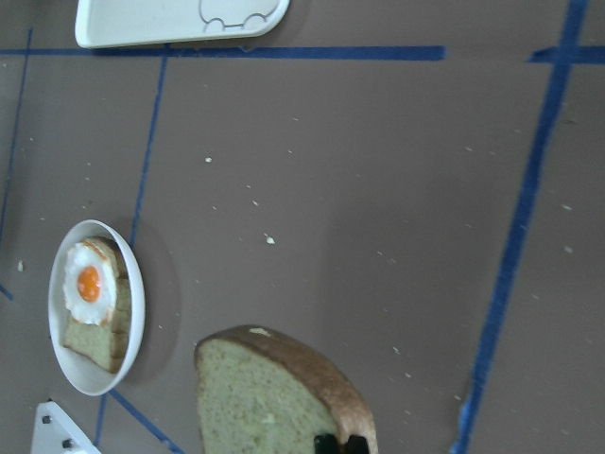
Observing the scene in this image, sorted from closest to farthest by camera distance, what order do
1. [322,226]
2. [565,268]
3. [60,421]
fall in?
[565,268] → [322,226] → [60,421]

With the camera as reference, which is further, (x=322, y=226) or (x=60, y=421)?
(x=60, y=421)

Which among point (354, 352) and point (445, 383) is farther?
point (354, 352)

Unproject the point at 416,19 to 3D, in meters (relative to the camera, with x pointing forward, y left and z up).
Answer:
(0.308, -0.079, 0.145)

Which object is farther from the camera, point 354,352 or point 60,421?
point 60,421

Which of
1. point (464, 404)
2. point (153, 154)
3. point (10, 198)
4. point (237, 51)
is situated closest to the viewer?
point (464, 404)

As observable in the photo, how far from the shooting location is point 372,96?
0.326 metres

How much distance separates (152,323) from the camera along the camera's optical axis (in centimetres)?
47.7

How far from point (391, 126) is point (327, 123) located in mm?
57

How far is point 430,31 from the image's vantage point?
0.301m

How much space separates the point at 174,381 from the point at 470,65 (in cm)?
39.5

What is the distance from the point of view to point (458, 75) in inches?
11.35

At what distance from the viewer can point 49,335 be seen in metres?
0.629

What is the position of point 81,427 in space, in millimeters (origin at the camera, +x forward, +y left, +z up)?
(560, 285, -259)

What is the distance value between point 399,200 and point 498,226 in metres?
0.068

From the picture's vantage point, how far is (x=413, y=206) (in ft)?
0.995

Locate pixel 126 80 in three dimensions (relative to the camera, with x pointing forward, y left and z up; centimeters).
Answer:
(53.6, 21.8, 17.8)

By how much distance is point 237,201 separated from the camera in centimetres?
40.8

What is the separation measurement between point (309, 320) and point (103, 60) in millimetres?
454

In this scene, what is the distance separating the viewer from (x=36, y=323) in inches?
25.89

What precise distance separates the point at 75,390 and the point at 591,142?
62.7 centimetres

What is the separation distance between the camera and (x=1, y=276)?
2.464 ft

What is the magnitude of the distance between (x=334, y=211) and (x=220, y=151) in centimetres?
14.7
